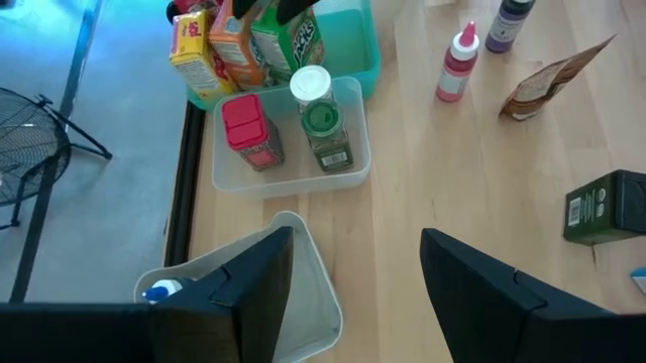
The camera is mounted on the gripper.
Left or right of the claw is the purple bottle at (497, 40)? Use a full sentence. Relative to the end effector, the purple bottle at (497, 40) falls on the right.
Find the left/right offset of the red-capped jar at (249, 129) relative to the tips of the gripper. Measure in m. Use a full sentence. The off-center distance of the red-capped jar at (249, 129) from the gripper centerline is 0.098 m left.
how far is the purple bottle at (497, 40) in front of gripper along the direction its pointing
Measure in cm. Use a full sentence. The purple bottle at (497, 40) lies ahead of the gripper tips, along the gripper axis, by 37.1 cm.
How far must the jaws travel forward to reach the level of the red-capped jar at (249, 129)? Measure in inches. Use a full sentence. The forward distance from the fingertips along the approach axis to the red-capped jar at (249, 129) is 10.8 in.
